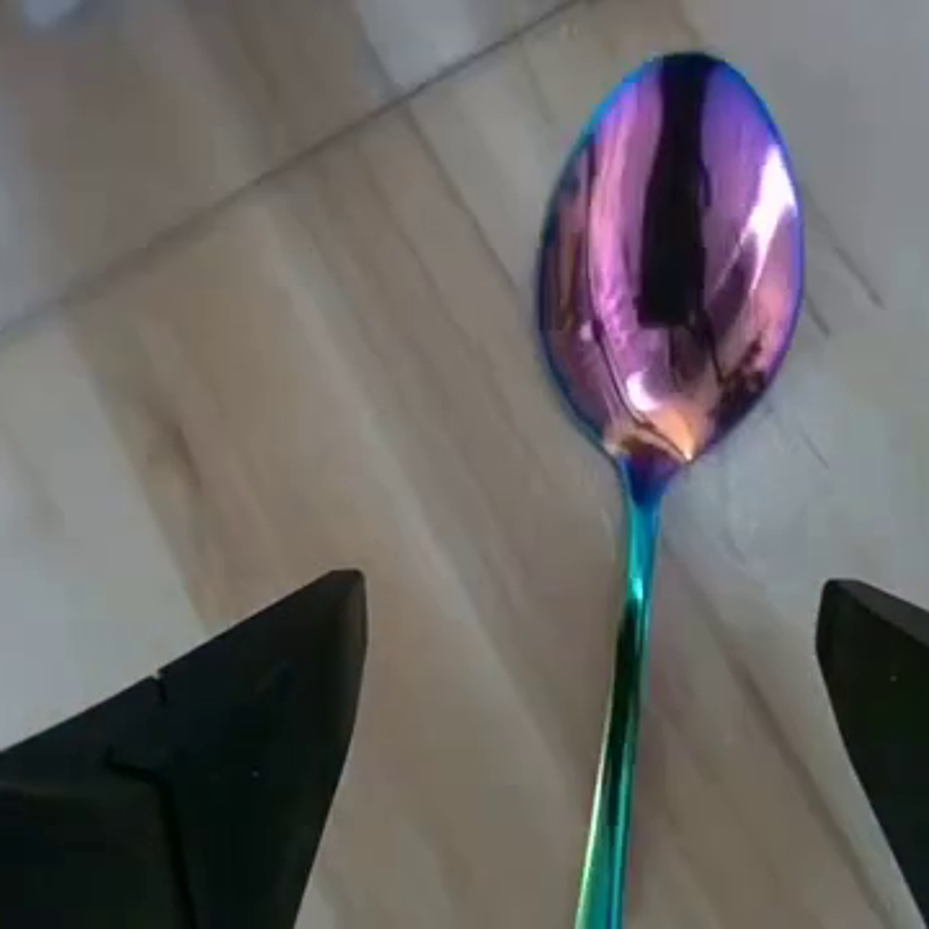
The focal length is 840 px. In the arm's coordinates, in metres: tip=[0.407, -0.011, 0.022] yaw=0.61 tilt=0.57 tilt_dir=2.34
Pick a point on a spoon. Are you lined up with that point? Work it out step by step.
Spoon: at (669, 261)
Where the gripper would land: (603, 618)
Gap right in the image: about 0.011 m
Gap up in the image: about 0.050 m
Image right, in the arm's axes = (cos(yaw), sin(yaw)) = (cos(0.61), sin(0.61)) = (0.820, 0.573)
Image up, in the arm's axes = (-sin(yaw), cos(yaw)) = (-0.573, 0.820)
Move = gap right * image right + gap up * image up = 0.011 * (0.820, 0.573) + 0.050 * (-0.573, 0.820) = (-0.020, 0.047) m
New position = tip + move = (0.407, -0.011) + (-0.020, 0.047) = (0.387, 0.036) m
Length of the move = sqrt((-0.020)^2 + 0.047^2) = 0.051 m
Lined up (within 0.02 m)? 0.051 >= 0.02, so no
